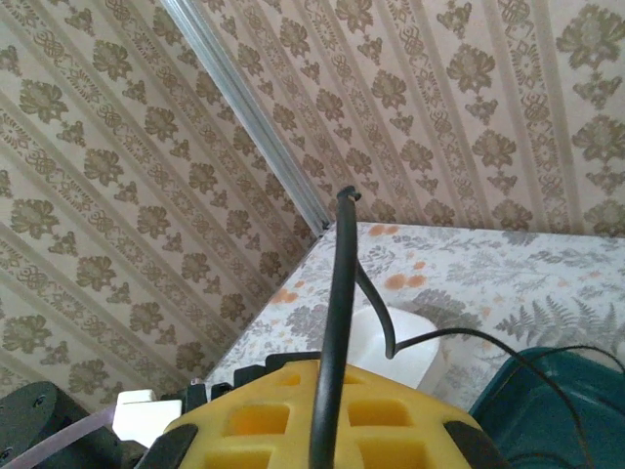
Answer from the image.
Input: distance camera pixel (352,429)
(in mm) A rough figure will do. Write numbers in words.
Output: Sixty-one millimetres
Input: Does pixel (73,293) or pixel (601,66) sit farther from the camera?
Output: Pixel (73,293)
Input: What's the camera's distance to pixel (429,76) (mm)? A rough figure will do. Write numbers in words.
Output: Five hundred seventy-four millimetres
Input: Which is further off, pixel (593,29) or pixel (560,94)?
Output: Pixel (560,94)
